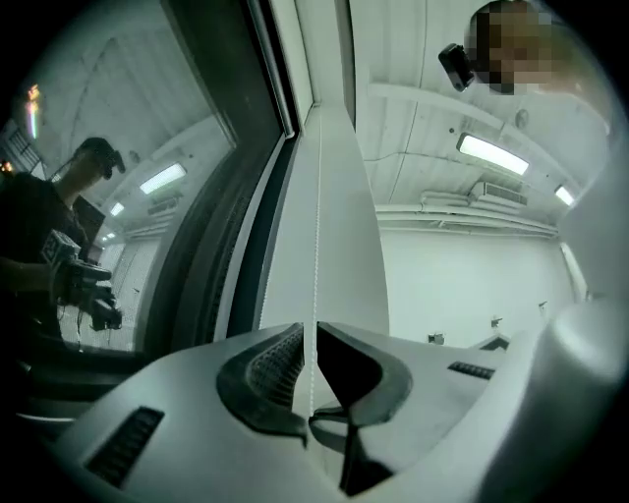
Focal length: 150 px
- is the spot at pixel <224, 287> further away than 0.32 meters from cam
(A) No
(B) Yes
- (A) No
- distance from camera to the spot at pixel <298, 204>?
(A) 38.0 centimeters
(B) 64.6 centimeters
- (A) 38.0 centimeters
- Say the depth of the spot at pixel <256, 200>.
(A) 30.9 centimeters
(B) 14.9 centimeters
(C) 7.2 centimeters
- (A) 30.9 centimeters
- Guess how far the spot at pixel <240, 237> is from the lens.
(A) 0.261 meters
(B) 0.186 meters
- (A) 0.261 meters
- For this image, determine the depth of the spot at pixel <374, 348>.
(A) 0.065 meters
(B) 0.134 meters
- (A) 0.065 meters
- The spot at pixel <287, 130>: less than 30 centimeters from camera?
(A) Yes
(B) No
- (B) No
